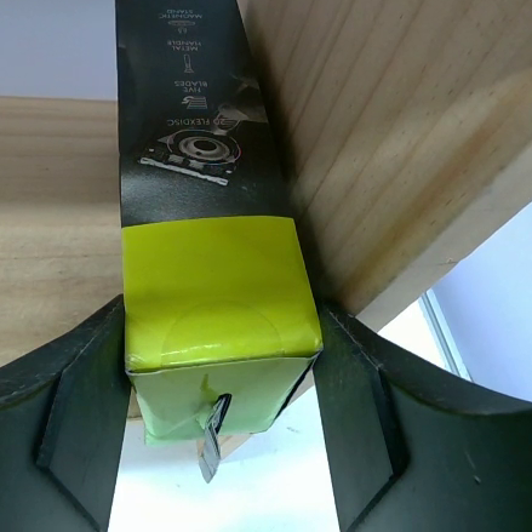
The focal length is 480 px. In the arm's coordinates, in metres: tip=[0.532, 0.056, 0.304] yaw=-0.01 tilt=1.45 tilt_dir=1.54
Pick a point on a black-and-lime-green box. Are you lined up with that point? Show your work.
Black-and-lime-green box: at (221, 313)
Going straight down, the gripper lands at: (216, 299)
Offset right in the picture: about -0.001 m
Offset up in the picture: about -0.013 m
Picture right, in the arm's axes = (cos(yaw), sin(yaw)) = (cos(-0.01), sin(-0.01)) = (1.000, -0.010)
Picture up, in the arm's axes = (-sin(yaw), cos(yaw)) = (0.010, 1.000)
Move = offset right * picture right + offset up * picture up = -0.001 * (1.000, -0.010) + (-0.013) * (0.010, 1.000) = (-0.001, -0.013) m
Target = tip + move = (0.532, 0.056) + (-0.001, -0.013) = (0.531, 0.043) m
Distance to move = sqrt((-0.001)^2 + (-0.013)^2) = 0.013 m
Lined up (within 0.02 m)? 0.013 < 0.02, so yes
